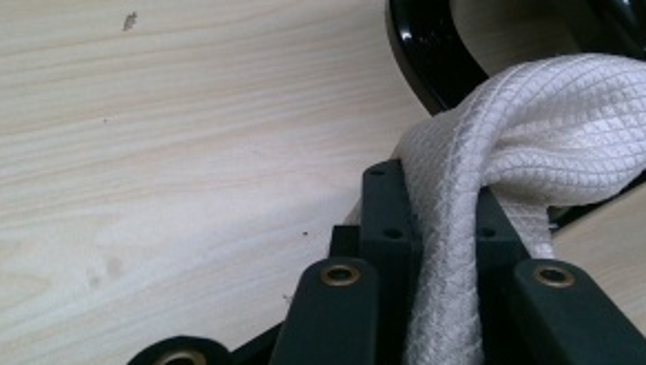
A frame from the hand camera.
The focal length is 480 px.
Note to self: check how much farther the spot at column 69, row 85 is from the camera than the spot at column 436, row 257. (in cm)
roughly 18.1 centimetres
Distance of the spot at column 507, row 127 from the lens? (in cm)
roughly 10.2 centimetres
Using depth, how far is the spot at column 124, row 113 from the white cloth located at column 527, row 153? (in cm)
roughly 21.0 centimetres
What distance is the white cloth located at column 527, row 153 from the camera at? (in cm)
roughly 10.4 centimetres
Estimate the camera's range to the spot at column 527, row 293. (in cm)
roughly 6.7 centimetres
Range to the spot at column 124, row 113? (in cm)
roughly 25.4 centimetres
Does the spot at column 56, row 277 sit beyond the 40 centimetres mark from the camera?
no
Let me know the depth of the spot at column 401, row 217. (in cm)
roughly 8.8 centimetres
